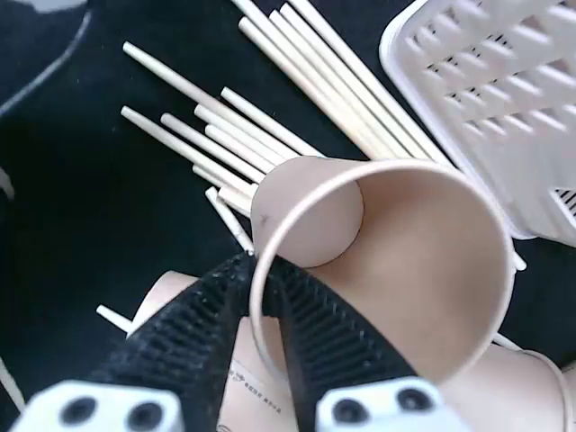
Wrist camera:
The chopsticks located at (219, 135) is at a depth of 20.7 centimetres.
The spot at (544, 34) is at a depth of 11.8 centimetres.
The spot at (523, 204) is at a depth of 20.0 centimetres.
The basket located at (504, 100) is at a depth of 15.4 centimetres.
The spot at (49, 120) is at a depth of 19.8 centimetres.
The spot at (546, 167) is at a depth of 16.3 centimetres.
